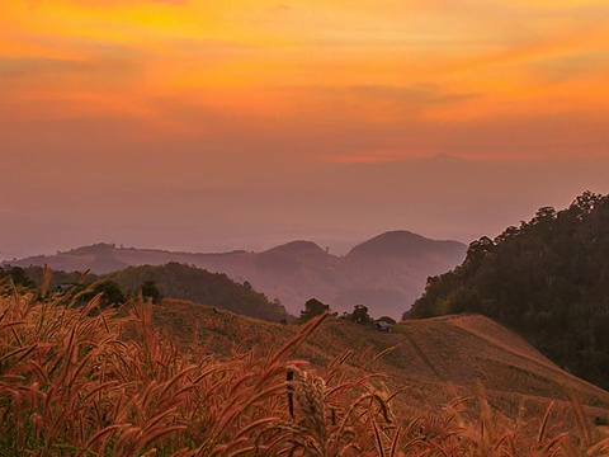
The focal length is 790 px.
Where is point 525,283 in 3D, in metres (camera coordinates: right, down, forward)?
(21.60, 5.39, 77.44)

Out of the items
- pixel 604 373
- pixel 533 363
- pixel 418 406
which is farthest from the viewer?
pixel 604 373

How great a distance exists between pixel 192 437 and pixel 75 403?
74cm

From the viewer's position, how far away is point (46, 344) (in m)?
4.84

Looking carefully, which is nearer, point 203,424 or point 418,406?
point 203,424

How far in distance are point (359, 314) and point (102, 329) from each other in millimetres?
43966

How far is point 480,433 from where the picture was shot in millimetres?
4234

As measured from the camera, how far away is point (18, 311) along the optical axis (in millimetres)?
6387

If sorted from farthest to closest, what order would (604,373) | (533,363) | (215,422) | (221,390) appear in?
(604,373) > (533,363) > (221,390) > (215,422)

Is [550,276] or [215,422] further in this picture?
[550,276]

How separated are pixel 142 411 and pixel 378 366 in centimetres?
3823

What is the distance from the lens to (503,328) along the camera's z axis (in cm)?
7056

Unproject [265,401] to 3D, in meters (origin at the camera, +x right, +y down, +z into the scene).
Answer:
(-0.28, 1.26, 5.77)

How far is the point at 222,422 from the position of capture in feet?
12.4

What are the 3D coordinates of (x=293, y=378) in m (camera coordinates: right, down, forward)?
(-0.05, 0.67, 3.53)

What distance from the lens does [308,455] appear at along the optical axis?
3791 millimetres

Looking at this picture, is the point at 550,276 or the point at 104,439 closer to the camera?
the point at 104,439

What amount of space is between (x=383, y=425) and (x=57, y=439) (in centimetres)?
237

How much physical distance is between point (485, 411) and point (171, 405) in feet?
6.39

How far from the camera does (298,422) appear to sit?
396 centimetres

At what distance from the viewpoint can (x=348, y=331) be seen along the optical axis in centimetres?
4669

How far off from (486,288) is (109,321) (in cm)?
7199

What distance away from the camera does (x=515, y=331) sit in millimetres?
72250
